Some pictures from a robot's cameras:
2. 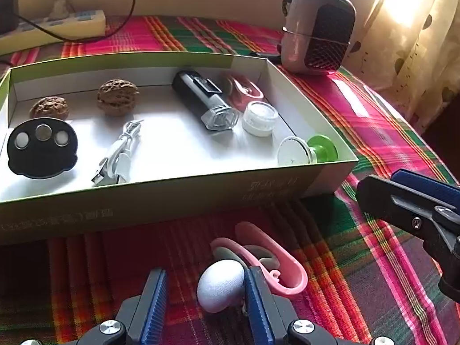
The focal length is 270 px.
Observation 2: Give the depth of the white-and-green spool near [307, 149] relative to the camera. 16.0 cm, roughly.
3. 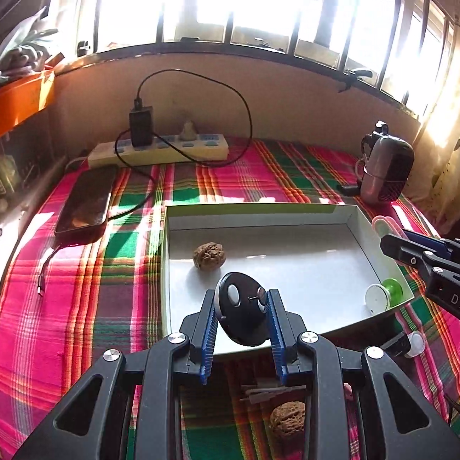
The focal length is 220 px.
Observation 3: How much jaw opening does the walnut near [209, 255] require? My estimate is 2.9 cm.
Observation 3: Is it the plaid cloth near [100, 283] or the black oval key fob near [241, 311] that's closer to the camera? It looks like the black oval key fob is nearer.
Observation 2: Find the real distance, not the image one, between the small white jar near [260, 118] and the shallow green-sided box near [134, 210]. Approximately 12.6 cm.
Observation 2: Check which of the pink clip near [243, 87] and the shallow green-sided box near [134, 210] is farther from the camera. Probably the pink clip.
